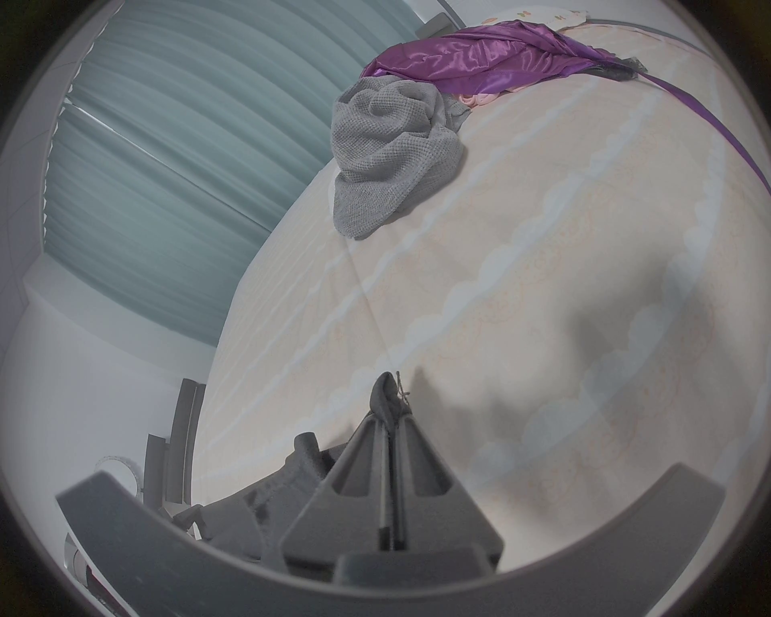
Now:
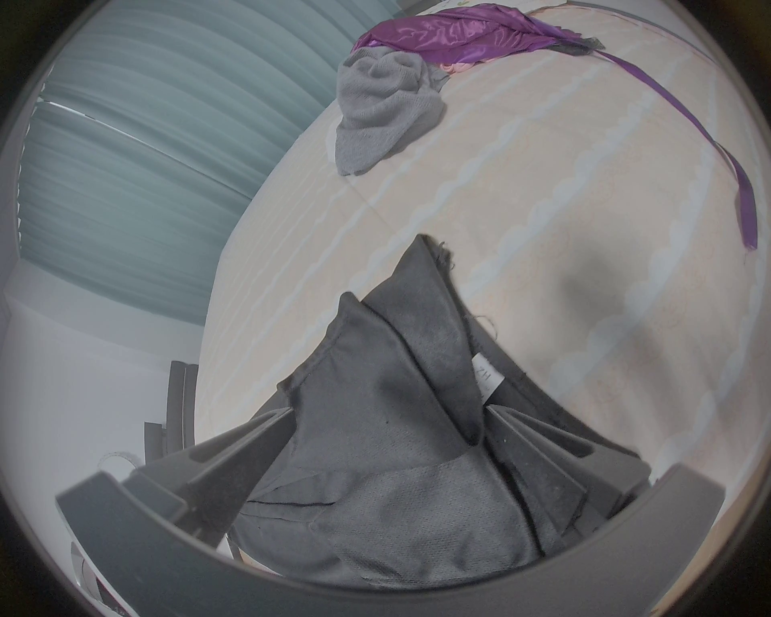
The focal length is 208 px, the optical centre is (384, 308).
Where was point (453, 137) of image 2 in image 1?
[475, 203]
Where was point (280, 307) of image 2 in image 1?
[268, 386]
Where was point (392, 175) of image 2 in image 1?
[392, 252]
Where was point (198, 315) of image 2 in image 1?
[213, 336]
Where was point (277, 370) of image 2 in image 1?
[259, 457]
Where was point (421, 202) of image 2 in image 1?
[423, 309]
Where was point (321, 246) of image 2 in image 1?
[309, 328]
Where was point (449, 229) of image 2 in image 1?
[458, 373]
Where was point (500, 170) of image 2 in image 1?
[545, 276]
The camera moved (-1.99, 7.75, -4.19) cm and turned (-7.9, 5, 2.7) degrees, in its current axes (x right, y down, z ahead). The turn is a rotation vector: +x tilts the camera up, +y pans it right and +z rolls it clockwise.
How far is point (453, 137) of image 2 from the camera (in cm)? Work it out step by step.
In image 1: (475, 203)
Lens distortion: too large to triangulate
Depth by eye ≈ 17.3 cm
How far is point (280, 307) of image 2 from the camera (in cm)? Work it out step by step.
In image 1: (268, 386)
Lens distortion: too large to triangulate
Depth by eye ≈ 28.2 cm
